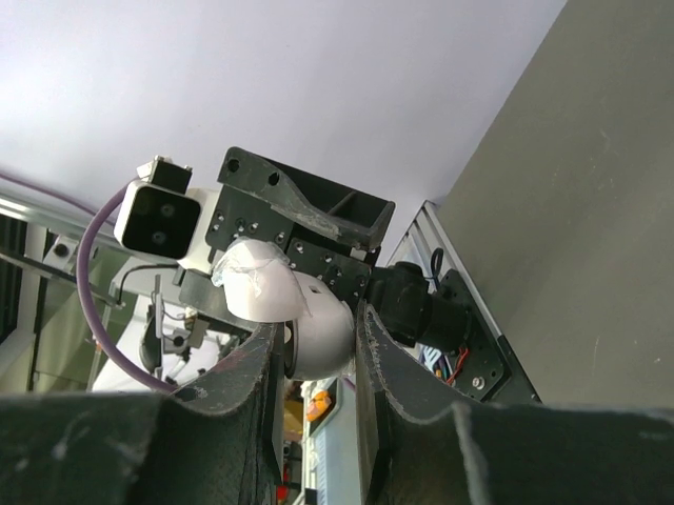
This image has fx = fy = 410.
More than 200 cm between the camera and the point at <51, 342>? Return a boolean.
True
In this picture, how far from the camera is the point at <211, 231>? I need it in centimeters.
Approx. 24.6 cm.
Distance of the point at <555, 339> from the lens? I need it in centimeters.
Approx. 38.4 cm.
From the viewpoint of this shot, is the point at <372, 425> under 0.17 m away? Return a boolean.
True
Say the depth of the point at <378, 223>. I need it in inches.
Approx. 7.5 in.
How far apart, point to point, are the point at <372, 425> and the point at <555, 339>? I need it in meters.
Approx. 0.361 m.
